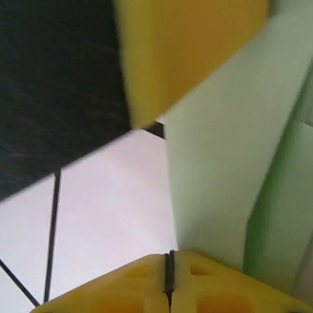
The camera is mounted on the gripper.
Wrist-cam up/down from the gripper's centerline toward the folded paper seen at (237, 172)	up
sideways alignment to the folded paper seen at (237, 172)	0.015 m right
